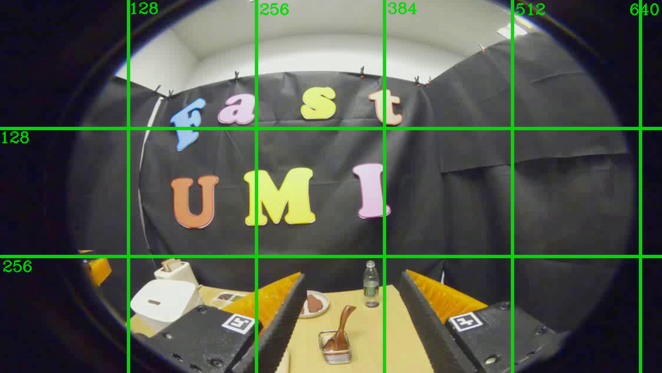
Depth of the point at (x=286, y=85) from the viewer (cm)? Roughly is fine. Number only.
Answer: 94
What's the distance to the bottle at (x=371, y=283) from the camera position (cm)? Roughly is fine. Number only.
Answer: 60
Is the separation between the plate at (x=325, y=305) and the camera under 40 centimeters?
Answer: No.
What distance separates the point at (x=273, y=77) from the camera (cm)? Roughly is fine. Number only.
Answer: 93
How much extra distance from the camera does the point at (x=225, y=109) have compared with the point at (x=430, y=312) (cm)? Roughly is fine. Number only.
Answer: 81
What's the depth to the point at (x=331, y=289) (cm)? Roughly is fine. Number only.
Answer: 84
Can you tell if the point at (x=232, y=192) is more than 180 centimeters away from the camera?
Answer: No.
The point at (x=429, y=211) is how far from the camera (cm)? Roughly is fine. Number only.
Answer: 93
